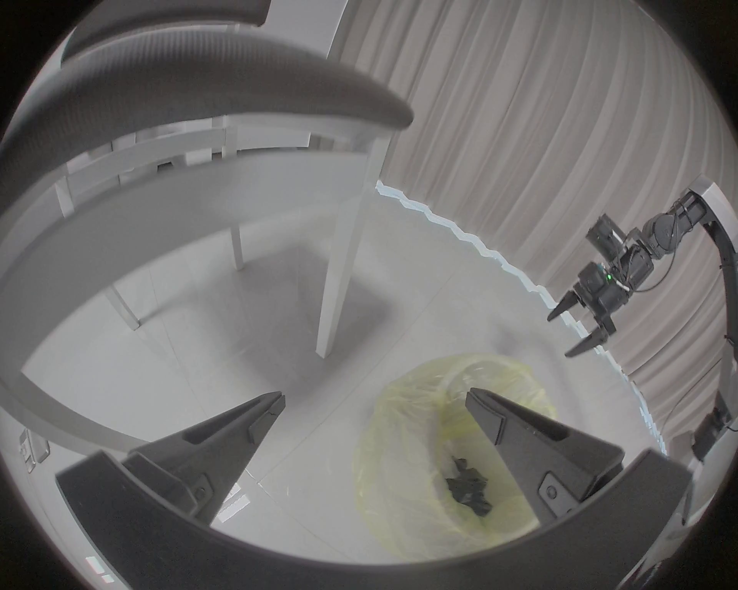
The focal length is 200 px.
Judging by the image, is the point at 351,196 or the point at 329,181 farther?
the point at 351,196

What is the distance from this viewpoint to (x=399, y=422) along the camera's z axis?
0.571 feet

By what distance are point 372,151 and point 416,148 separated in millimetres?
1388

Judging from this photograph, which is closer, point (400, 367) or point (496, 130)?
point (400, 367)

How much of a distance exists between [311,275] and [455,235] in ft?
3.318

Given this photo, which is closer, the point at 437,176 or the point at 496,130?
the point at 496,130

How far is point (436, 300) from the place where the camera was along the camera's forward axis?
683mm

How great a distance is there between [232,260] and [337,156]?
0.542m

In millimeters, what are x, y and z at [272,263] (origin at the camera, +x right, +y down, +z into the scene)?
(-305, -104, 581)

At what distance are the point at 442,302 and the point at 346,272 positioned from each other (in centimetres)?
50.7

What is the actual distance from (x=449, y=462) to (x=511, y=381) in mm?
188

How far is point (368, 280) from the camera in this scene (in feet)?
2.130

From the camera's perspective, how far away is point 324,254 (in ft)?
2.239

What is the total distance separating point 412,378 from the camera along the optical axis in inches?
8.90

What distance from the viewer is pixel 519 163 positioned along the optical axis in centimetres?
85.6

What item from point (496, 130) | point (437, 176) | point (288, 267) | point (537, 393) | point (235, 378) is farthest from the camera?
point (437, 176)

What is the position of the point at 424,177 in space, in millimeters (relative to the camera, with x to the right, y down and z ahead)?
(373, -811, 1207)

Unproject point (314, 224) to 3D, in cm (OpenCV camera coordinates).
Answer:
(-23.2, -30.3, 79.9)

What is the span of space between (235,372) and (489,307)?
0.885 m

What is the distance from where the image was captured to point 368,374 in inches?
17.10

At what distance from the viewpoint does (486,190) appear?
1012 millimetres

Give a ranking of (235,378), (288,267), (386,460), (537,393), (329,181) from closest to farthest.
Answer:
(329,181)
(386,460)
(537,393)
(235,378)
(288,267)

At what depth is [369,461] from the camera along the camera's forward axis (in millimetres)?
173
